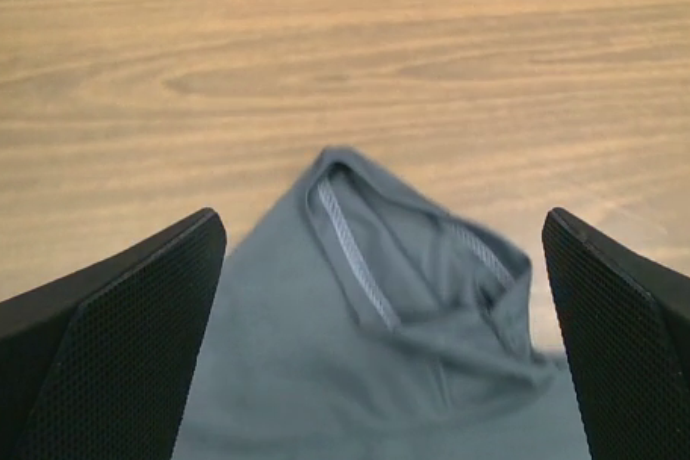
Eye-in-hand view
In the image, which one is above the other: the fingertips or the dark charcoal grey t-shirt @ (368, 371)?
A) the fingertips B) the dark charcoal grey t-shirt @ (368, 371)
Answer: A) the fingertips
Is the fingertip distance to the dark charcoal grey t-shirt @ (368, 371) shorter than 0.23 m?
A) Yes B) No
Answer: A) Yes
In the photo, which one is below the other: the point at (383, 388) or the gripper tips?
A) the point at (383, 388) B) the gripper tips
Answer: A) the point at (383, 388)
